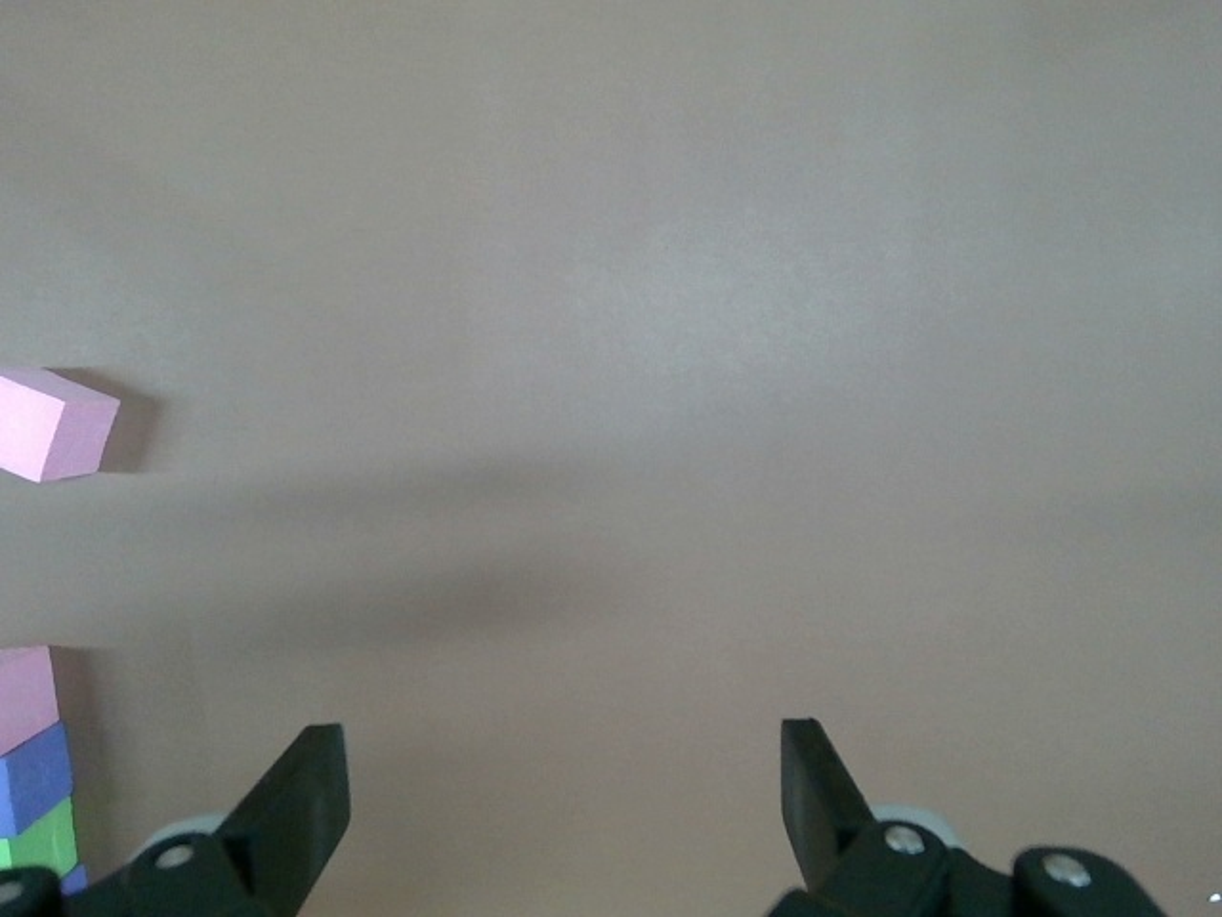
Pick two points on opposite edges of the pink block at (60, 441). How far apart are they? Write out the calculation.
Actual size ~ 7.3 cm
Edges: (60, 377), (60, 478)
Size in the image = 478 - 377 = 101 px
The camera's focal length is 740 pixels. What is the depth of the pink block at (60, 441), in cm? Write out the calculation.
Depth = focal length * actual size / size in the image = 740 * 7.3 / 101 = 53.5 cm
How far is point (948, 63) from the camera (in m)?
0.547
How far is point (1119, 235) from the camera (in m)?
0.564
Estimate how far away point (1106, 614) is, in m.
0.597
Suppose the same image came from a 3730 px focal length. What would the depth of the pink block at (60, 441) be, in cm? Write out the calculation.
Depth = focal length * actual size / size in the image = 3730 * 7.3 / 101 = 269.6 cm
